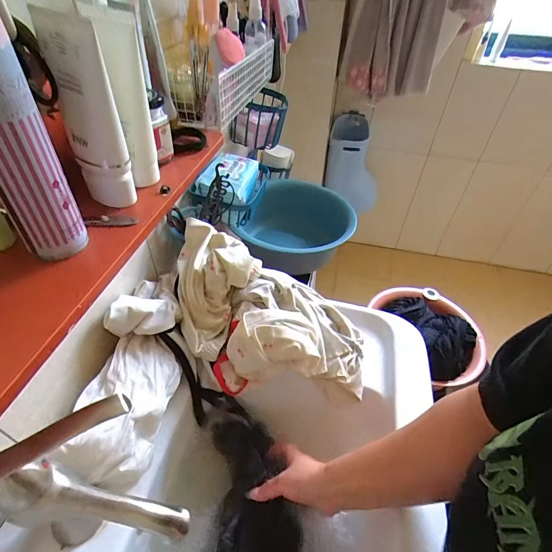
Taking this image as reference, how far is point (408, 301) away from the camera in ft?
3.287

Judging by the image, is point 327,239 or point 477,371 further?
point 327,239

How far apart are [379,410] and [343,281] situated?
168.7 centimetres

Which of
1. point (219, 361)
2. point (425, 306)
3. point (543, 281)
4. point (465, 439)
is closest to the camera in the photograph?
point (465, 439)

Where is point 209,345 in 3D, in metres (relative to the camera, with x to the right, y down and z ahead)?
(-0.095, 0.099, 0.488)

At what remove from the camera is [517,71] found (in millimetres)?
1243

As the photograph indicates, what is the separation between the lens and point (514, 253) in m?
1.861

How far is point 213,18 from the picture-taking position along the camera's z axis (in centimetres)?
52.0

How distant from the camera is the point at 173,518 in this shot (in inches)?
12.25

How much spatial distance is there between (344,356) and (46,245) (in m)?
0.408

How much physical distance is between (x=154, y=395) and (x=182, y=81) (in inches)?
16.54

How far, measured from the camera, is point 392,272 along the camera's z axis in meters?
2.136

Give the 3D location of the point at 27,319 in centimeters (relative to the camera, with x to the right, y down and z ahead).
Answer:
(-18.7, 3.2, 25.8)

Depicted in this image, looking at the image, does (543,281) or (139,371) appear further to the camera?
(543,281)

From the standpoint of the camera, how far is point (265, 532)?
1.423 ft

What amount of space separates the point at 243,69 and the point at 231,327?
39.1cm

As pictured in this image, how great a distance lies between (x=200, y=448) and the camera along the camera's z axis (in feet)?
1.664

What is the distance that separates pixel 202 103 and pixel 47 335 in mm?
357

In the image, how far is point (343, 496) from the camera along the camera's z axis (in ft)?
1.294

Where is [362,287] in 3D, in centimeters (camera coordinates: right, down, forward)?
(54.8, 7.6, 218.4)

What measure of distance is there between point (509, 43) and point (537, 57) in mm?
117

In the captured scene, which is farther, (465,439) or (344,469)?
(344,469)

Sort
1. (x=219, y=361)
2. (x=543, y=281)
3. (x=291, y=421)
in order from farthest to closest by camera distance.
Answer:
(x=543, y=281) > (x=291, y=421) > (x=219, y=361)
